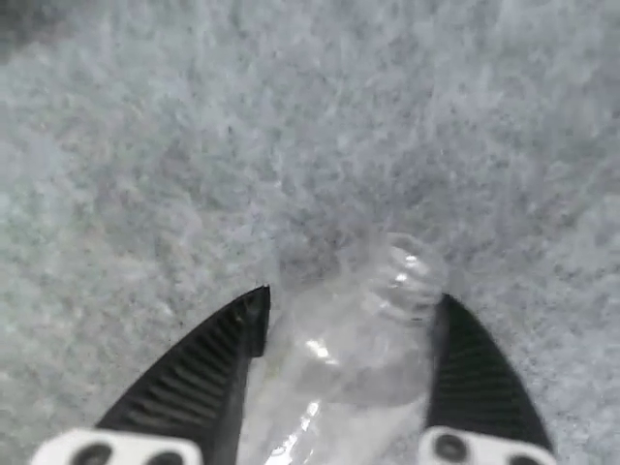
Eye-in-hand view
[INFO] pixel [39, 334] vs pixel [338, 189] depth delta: 2.3 cm
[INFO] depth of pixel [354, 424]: 15.4 cm
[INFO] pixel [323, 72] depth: 11.2 cm
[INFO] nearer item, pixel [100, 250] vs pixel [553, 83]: pixel [553, 83]
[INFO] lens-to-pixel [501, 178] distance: 12.2 cm
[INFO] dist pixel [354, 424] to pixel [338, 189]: 8.5 cm
